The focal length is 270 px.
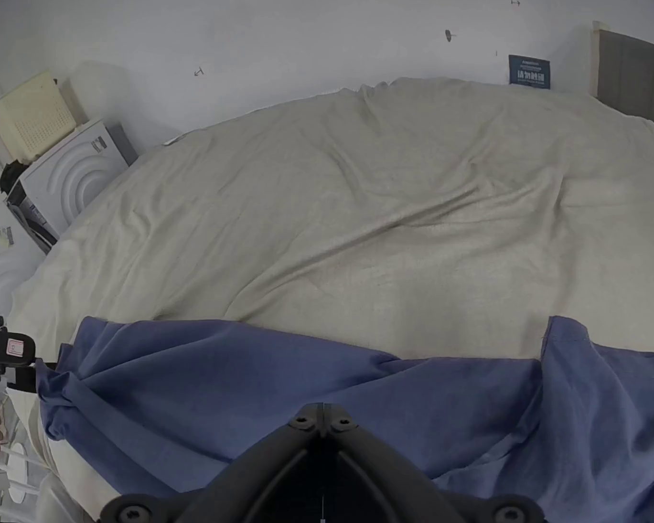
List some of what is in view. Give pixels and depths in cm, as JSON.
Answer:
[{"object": "blue shirt", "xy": [310, 395], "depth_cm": 15.8}]

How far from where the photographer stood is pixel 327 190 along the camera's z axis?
33.3cm

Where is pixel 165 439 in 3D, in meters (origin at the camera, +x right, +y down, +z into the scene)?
(-0.122, 0.131, 0.150)

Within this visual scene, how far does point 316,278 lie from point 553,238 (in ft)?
0.773

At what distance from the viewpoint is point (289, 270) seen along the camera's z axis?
25.2 centimetres

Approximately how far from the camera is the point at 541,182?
0.248m

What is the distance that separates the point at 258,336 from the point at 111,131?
1745 millimetres

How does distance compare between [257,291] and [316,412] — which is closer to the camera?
[316,412]

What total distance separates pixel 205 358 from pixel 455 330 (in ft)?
0.617

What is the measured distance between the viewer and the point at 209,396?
0.560 ft

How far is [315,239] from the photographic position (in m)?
0.273

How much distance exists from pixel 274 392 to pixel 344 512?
112 mm

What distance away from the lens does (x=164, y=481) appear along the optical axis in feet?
0.414

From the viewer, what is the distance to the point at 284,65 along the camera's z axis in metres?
0.864

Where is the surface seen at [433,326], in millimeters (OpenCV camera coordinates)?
(79, 47, 186)

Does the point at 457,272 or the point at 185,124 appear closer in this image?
the point at 457,272

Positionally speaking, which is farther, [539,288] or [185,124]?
[185,124]

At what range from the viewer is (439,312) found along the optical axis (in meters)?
0.192
